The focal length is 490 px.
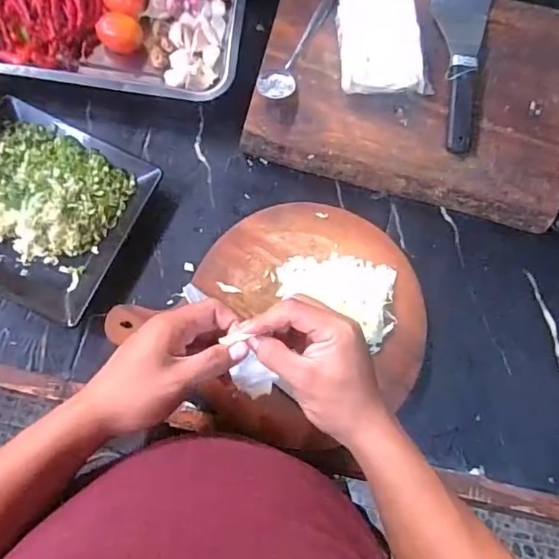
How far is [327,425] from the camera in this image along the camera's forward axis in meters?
0.387

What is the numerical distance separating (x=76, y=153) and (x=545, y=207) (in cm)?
53.0

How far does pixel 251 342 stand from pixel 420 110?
0.353 metres

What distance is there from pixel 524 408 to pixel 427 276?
0.179m

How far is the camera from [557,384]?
55.3 centimetres

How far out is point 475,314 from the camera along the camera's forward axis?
56.4 centimetres

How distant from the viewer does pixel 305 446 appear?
0.507 m

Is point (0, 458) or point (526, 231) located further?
point (526, 231)

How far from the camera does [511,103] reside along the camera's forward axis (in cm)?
58.4

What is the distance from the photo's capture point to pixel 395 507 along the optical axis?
0.380 metres

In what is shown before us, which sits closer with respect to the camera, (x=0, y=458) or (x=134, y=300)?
(x=0, y=458)

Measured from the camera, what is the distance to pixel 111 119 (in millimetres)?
562

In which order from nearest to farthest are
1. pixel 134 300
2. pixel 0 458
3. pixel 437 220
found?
pixel 0 458 → pixel 134 300 → pixel 437 220

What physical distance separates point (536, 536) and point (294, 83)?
4.367 feet

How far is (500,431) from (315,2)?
53.8cm

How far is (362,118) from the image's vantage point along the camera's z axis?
22.06 inches

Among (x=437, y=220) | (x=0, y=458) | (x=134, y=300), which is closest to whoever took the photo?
(x=0, y=458)

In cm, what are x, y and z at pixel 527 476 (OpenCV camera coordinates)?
(26.7, 21.1, 53.0)

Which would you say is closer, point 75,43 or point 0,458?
point 0,458

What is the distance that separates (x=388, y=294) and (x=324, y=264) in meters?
0.078

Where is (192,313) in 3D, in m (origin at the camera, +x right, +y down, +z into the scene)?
(-0.073, 0.029, 0.410)

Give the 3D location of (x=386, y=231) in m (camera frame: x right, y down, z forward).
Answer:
(0.124, -0.056, 0.571)

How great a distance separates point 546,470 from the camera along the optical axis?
0.535m
